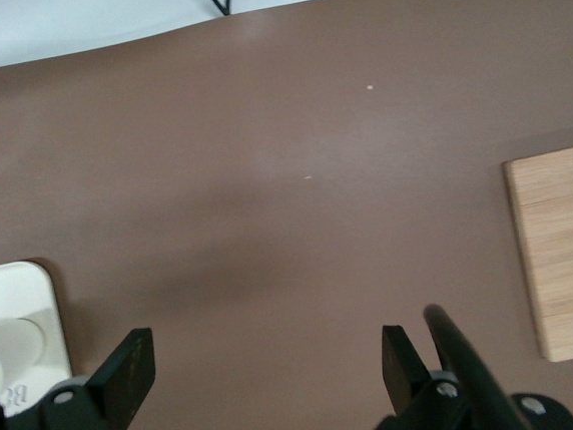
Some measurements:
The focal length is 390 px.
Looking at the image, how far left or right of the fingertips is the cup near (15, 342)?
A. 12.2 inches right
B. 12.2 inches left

B

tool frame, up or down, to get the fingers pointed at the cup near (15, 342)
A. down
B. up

A

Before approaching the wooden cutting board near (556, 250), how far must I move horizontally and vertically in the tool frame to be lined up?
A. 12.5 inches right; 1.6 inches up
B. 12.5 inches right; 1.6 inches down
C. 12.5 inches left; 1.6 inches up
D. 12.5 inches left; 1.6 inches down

B

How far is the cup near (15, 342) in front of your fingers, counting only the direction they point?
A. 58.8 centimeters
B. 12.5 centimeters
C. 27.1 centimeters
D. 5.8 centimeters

C

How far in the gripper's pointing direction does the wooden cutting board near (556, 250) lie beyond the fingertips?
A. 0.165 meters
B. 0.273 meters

B

